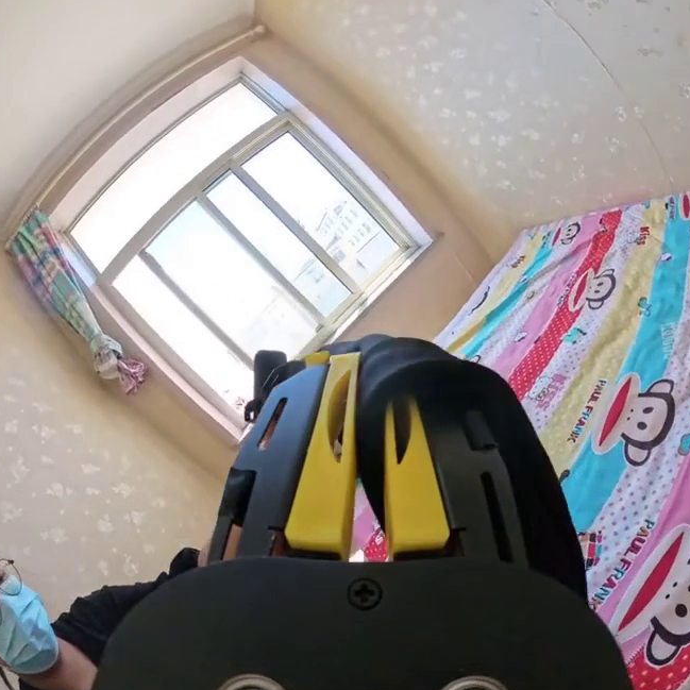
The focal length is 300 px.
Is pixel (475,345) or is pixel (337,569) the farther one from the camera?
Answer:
I think pixel (475,345).
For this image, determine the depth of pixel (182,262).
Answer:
I'd estimate 1.78 m.
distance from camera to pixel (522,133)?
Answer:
1.00 m from the camera.
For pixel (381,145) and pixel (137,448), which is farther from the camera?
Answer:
I'd go with pixel (381,145).
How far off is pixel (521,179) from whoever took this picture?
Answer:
Its depth is about 1.20 m.
